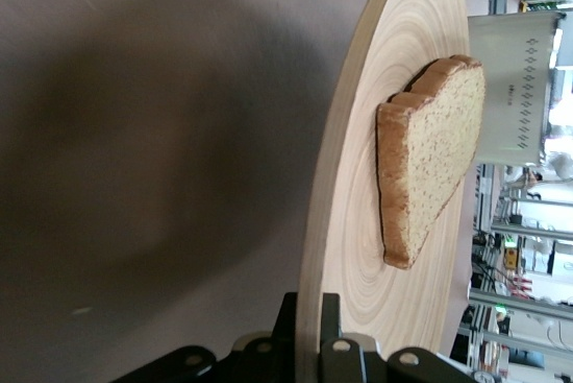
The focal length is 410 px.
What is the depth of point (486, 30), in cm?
63.9
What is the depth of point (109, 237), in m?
0.171
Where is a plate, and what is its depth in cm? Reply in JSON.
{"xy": [349, 238], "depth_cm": 20.3}
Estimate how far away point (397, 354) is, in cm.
11.5
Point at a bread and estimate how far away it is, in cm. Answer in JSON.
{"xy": [433, 160], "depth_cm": 25.1}
